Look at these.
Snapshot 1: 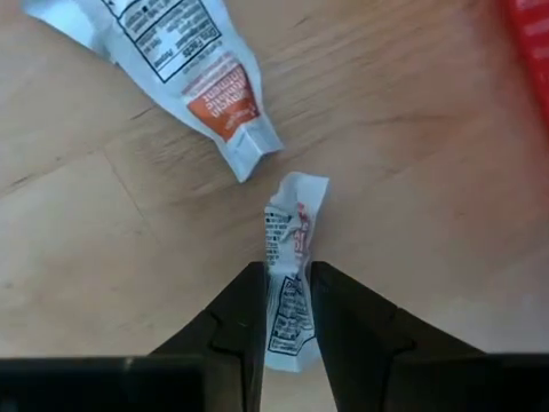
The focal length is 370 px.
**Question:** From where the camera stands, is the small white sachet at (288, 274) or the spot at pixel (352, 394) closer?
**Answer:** spot at pixel (352, 394)

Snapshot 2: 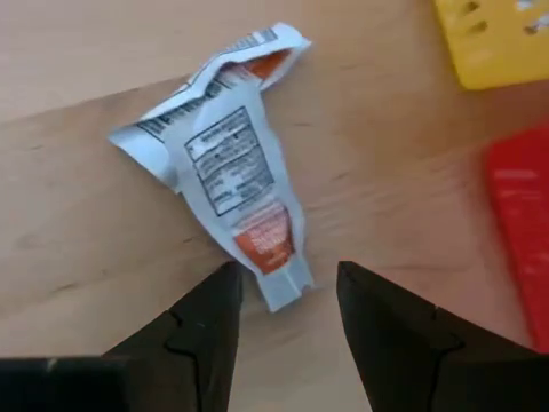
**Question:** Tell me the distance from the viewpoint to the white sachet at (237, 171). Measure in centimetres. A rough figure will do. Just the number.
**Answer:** 10

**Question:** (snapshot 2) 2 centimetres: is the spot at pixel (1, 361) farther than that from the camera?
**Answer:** Yep

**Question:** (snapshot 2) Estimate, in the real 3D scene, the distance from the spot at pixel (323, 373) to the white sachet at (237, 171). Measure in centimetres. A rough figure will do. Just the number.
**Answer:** 7

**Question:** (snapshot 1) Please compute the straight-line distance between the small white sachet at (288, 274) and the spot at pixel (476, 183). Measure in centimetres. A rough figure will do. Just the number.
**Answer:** 6

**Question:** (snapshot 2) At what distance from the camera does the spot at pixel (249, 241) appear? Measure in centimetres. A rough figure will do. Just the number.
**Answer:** 11

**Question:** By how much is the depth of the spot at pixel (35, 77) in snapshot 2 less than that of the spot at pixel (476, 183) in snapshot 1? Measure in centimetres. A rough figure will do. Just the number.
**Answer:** 2

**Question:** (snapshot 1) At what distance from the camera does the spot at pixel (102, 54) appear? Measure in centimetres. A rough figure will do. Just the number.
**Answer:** 8

